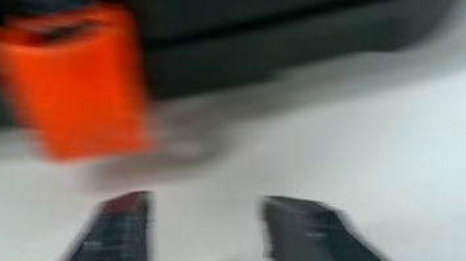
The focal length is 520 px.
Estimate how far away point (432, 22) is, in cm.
13.6
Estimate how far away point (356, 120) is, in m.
0.136
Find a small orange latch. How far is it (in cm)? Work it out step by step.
Location: (68, 74)
Opposite edges: (56, 13), (80, 157)
Size in pixels = √((80 − 56)² + (157 − 13)²) = 146 px
Actual size ≈ 3.2 cm
Distance = focal length × actual size ÷ size in pixels = 520 × 3.2 ÷ 146 = 11.4 cm
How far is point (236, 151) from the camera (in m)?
0.135
